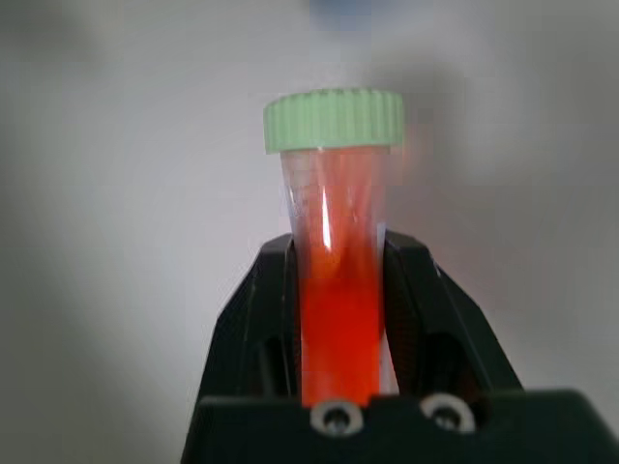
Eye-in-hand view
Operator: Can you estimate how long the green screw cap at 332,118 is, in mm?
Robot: 32 millimetres.
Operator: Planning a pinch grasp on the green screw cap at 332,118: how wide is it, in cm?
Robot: 1.3 centimetres.
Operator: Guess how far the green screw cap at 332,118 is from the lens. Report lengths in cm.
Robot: 8.1 centimetres.
